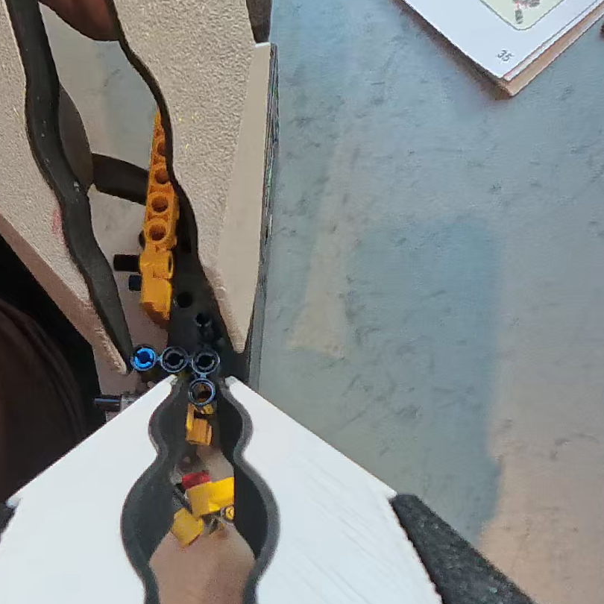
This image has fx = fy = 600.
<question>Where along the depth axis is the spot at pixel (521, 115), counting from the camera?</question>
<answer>I'd say 23.3 cm.</answer>
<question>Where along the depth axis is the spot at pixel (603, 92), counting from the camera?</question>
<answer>I'd say 22.9 cm.</answer>
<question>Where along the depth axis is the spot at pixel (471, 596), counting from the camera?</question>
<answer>I'd say 7.7 cm.</answer>
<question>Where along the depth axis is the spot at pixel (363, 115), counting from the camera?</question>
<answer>I'd say 24.6 cm.</answer>
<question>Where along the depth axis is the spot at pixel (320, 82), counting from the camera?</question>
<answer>I'd say 25.2 cm.</answer>
